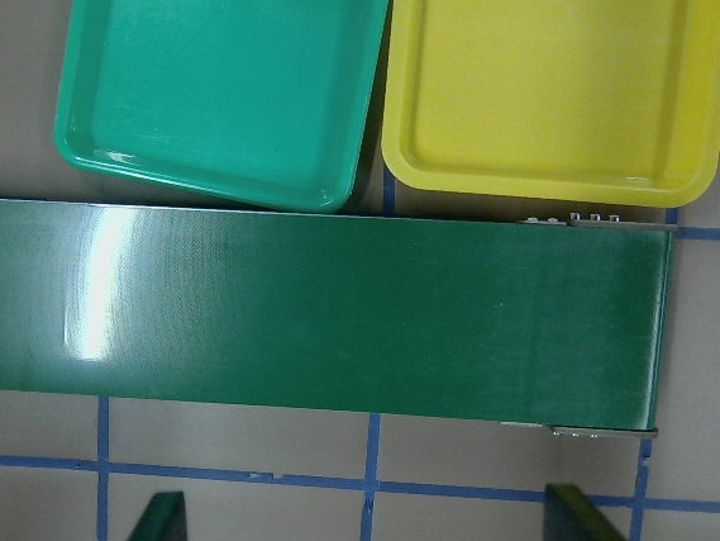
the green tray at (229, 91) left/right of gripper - left
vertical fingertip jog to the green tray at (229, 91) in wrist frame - up 18.6 cm
